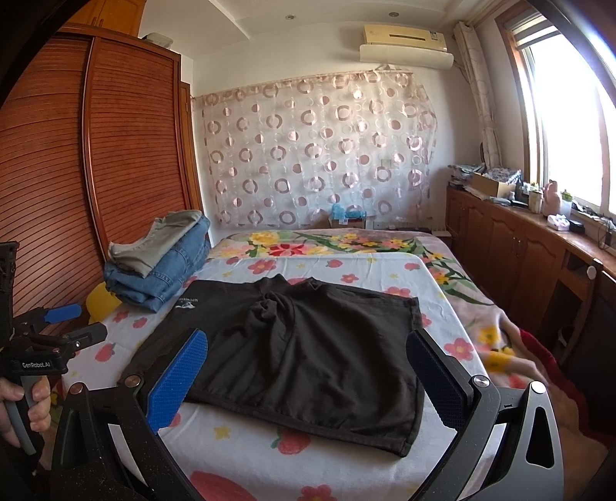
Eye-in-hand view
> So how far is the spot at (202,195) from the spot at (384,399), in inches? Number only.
100.3
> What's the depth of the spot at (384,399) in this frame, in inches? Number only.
5.9
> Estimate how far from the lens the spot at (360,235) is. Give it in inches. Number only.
57.1
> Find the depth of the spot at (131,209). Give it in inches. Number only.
34.7
